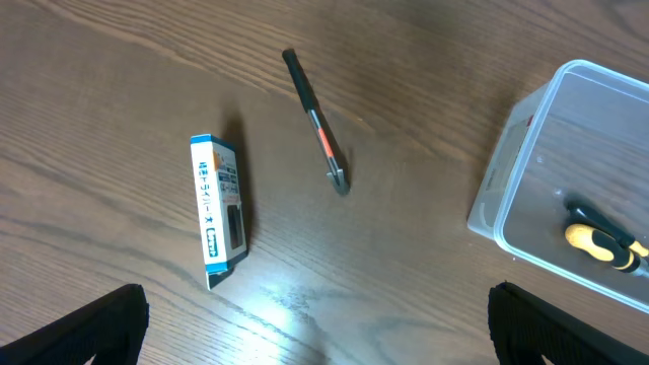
Is the container at (571,151) leftward or rightward of the gripper?

right

Report the distance the yellow-handled screwdriver at (586,238) lies ahead of the fingertips along the gripper's heading. Roughly is fine.

216 mm

Where is the orange strip left-right relative to the gripper fingers, and how far? Roughly is fine.

7 mm left

how much do we shift the wrist sideways to center the fingers on the yellow-handled screwdriver at (586,238)
Roughly is fine.

278 mm right

Looking down the gripper's axis, how far ahead of the tips is the container at (571,151)? Roughly is fine.

290 mm

What distance separates the orange strip from the camera? Roughly is fine.

380 mm

